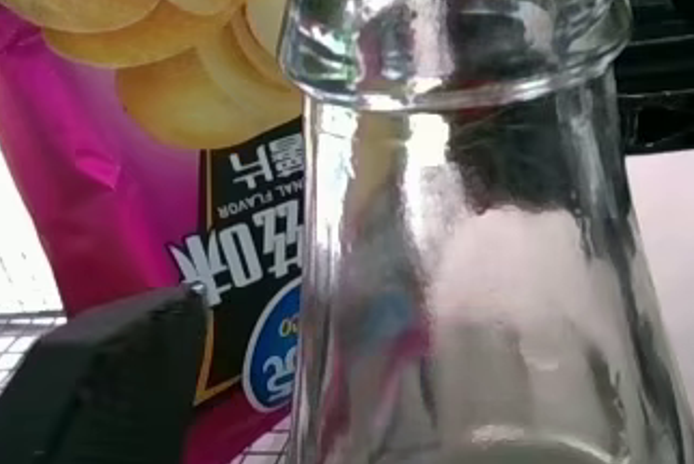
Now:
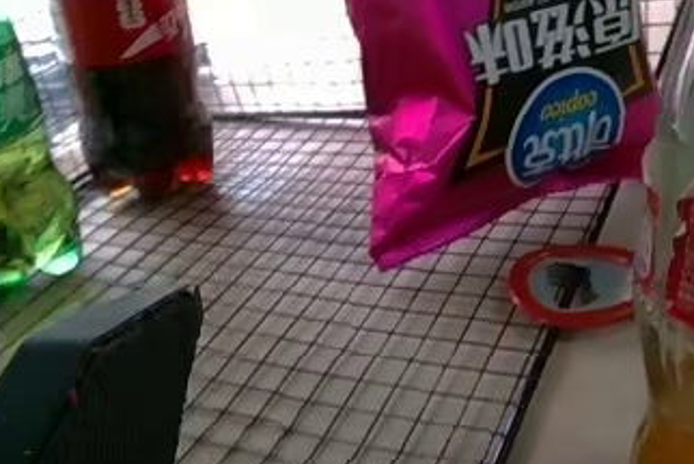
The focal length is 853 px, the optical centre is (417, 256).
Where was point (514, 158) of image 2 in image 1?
[253, 384]
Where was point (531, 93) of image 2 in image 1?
[263, 309]
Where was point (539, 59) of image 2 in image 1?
[270, 267]
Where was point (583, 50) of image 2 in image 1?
hidden
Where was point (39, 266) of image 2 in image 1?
out of view
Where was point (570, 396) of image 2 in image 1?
out of view
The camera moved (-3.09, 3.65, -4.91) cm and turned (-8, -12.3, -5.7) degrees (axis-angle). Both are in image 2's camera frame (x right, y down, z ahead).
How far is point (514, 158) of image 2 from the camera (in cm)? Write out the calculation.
Match in image 1: (253, 384)
Lens distortion: small
Without the rotation = (253, 384) rotated by (8, 12.3, 5.7) degrees = (433, 255)
Disparity in y = 255 − 158 = 97 px
Pixels from centre = 255 − 256 = -1 px
Depth = (focal length × move down − pixels from centre × move ahead) / disparity = (853 × 3.65 − (-1) × (-4.91)) / 97 = (3113.45 − 4.91) / 97 = 3108.54 / 97 = 32.0 cm
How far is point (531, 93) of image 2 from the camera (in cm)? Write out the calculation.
Match in image 1: (263, 309)
Lens distortion: small
Without the rotation = (263, 309) rotated by (8, 12.3, 5.7) degrees = (449, 183)
Disparity in y = 183 − 93 = 90 px
Pixels from centre = 183 − 256 = -73 px
Depth = (focal length × move down − pixels from centre × move ahead) / disparity = (853 × 3.65 − (-73) × (-4.91)) / 90 = (3113.45 − 358.43) / 90 = 2755.02 / 90 = 30.6 cm
